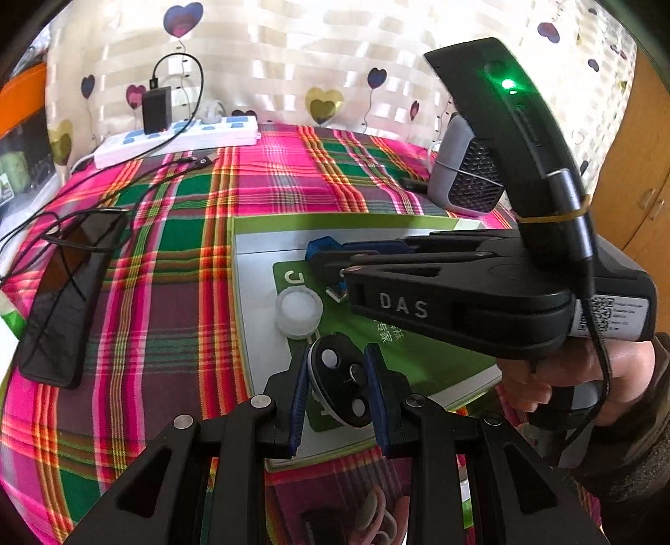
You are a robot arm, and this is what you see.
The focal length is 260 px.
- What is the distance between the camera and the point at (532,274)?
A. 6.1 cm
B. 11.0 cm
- A. 6.1 cm
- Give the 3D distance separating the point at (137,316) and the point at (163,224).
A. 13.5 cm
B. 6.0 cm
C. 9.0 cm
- C. 9.0 cm
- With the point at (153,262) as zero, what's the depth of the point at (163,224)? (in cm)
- 2.5 cm.
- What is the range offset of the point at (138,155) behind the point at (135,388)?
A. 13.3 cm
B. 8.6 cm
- A. 13.3 cm
